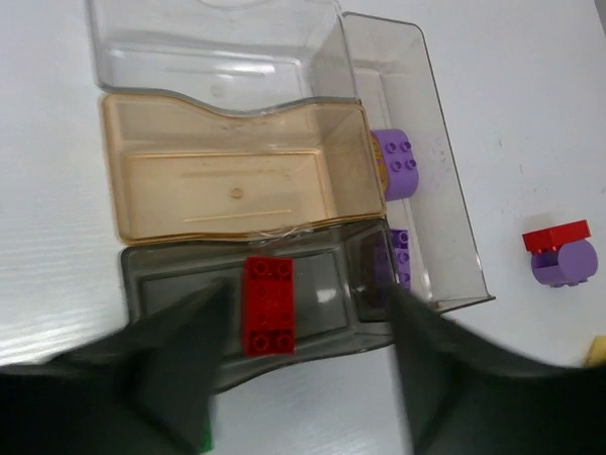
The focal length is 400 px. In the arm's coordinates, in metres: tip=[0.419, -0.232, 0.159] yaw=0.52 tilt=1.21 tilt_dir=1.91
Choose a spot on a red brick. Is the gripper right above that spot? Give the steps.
Red brick: pixel (268, 304)
Spot straight below the gripper: (225, 320)
Error right in the picture: about 0.022 m
Error up in the picture: about 0.009 m
Picture right, in the arm's axes = (cos(yaw), sin(yaw)) = (cos(0.52), sin(0.52)) = (0.868, 0.497)
Picture up, in the arm's axes = (-sin(yaw), cos(yaw)) = (-0.497, 0.868)
Move = error right * picture right + error up * picture up = 0.022 * (0.868, 0.497) + 0.009 * (-0.497, 0.868) = (0.015, 0.019) m
Goal = tip + move = (0.419, -0.232) + (0.015, 0.019) = (0.434, -0.213) m
Distance to move = sqrt(0.015^2 + 0.019^2) = 0.024 m
Lined up (within 0.02 m)? 0.024 >= 0.02, so no
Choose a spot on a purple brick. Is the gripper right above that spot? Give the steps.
Purple brick: pixel (396, 165)
Spot straight below the gripper: (225, 320)
Error right in the picture: about 0.125 m
Error up in the picture: about 0.131 m
Picture right, in the arm's axes = (cos(yaw), sin(yaw)) = (cos(0.52), sin(0.52)) = (0.868, 0.497)
Picture up, in the arm's axes = (-sin(yaw), cos(yaw)) = (-0.497, 0.868)
Move = error right * picture right + error up * picture up = 0.125 * (0.868, 0.497) + 0.131 * (-0.497, 0.868) = (0.043, 0.176) m
Goal = tip + move = (0.419, -0.232) + (0.043, 0.176) = (0.462, -0.056) m
Distance to move = sqrt(0.043^2 + 0.176^2) = 0.181 m
Lined up (within 0.02 m)? 0.181 >= 0.02, so no
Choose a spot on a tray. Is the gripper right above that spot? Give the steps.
Tray: pixel (460, 254)
Spot straight below the gripper: (225, 320)
Error right in the picture: about 0.181 m
Error up in the picture: about 0.060 m
Picture right, in the arm's axes = (cos(yaw), sin(yaw)) = (cos(0.52), sin(0.52)) = (0.868, 0.497)
Picture up, in the arm's axes = (-sin(yaw), cos(yaw)) = (-0.497, 0.868)
Move = error right * picture right + error up * picture up = 0.181 * (0.868, 0.497) + 0.060 * (-0.497, 0.868) = (0.127, 0.142) m
Goal = tip + move = (0.419, -0.232) + (0.127, 0.142) = (0.546, -0.090) m
Distance to move = sqrt(0.127^2 + 0.142^2) = 0.191 m
Lined up (within 0.02 m)? 0.191 >= 0.02, so no
